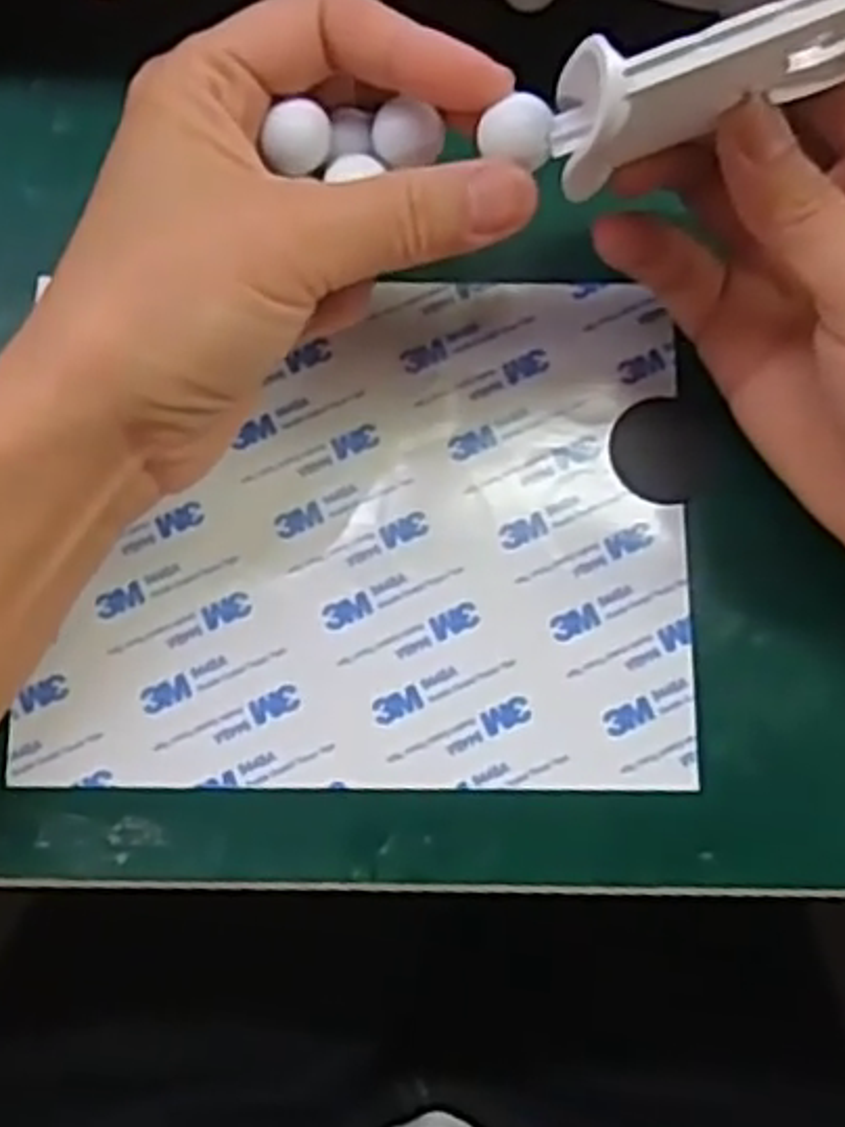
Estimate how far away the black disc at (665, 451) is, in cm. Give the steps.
Endpoints: (609, 451), (721, 451)
True size ≈ 3.0 cm
Apparent size = 721 - 609 = 112 px
Focal length ≈ 1220 px
Distance = focal length * true size / apparent size = 1220 * 3.0 / 112 = 32.7 cm
